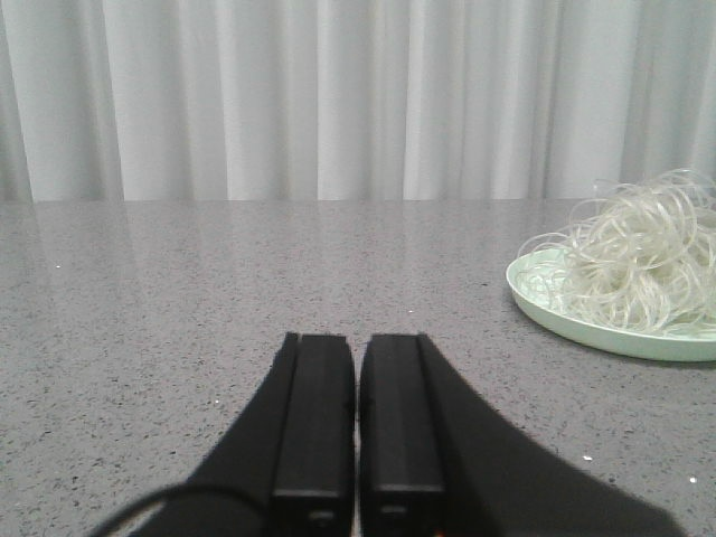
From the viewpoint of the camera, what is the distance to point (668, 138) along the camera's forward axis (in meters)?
0.79

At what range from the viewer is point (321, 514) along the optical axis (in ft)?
0.24

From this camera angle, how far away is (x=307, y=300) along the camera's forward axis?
0.45 metres

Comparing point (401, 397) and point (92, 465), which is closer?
point (401, 397)

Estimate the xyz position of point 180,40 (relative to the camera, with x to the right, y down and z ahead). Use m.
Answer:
(-0.242, -0.275, 0.749)

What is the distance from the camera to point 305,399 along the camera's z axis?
0.09 meters

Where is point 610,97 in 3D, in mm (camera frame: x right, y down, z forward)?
(342, -199, 753)

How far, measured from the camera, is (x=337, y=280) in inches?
19.28

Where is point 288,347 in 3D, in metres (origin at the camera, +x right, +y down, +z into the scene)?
(-0.014, 0.020, 0.108)

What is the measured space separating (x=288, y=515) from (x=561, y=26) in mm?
799

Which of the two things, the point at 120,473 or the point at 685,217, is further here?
the point at 685,217

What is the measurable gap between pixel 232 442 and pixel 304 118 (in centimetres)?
73.0

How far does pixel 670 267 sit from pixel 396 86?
48.2cm

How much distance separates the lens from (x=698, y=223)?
0.40 m

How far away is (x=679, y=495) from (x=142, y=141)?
2.456 ft

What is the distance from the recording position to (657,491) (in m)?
0.24

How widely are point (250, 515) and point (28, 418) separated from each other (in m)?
0.29

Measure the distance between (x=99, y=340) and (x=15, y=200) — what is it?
571 millimetres

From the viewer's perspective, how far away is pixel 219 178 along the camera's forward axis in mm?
804

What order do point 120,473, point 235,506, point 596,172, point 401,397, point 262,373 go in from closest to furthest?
1. point 235,506
2. point 401,397
3. point 120,473
4. point 262,373
5. point 596,172

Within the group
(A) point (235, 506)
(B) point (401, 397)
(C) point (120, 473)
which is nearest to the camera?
(A) point (235, 506)

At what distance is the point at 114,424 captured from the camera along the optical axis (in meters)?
0.29
